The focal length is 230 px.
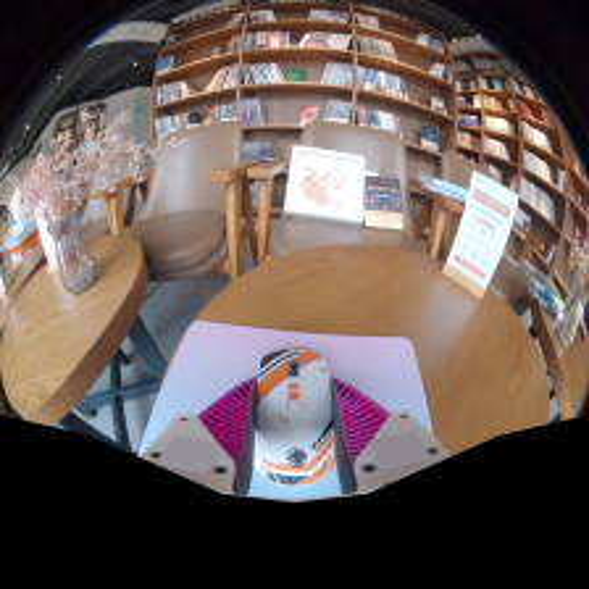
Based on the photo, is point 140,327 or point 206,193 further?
point 206,193

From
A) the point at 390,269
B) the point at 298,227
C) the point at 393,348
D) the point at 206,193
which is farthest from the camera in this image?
the point at 206,193

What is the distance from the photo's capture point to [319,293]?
12.55 inches

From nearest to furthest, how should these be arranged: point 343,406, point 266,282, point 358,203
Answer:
point 343,406
point 266,282
point 358,203

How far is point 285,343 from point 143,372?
746 millimetres

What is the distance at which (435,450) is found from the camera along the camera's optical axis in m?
0.06

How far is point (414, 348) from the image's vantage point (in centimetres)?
24.6

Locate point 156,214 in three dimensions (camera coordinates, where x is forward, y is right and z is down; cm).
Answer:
(88.4, -64.3, -36.8)

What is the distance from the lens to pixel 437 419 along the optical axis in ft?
0.56

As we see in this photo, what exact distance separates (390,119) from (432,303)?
1661 mm

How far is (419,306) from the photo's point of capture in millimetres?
307

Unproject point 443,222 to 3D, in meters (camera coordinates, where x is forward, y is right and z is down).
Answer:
(0.609, 0.483, -0.232)

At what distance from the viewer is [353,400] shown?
12.2cm

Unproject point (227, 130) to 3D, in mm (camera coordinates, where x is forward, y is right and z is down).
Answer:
(775, -290, -704)

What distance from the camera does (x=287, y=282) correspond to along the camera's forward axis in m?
0.33

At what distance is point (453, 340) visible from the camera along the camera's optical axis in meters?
0.25

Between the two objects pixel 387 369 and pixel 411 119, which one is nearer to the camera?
pixel 387 369

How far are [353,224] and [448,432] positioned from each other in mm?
727

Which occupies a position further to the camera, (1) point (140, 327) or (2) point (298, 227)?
(2) point (298, 227)

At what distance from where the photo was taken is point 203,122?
1.43 metres

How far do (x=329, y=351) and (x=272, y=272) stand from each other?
16.4cm

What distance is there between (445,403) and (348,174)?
82.3 centimetres

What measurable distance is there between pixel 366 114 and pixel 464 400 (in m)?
1.80
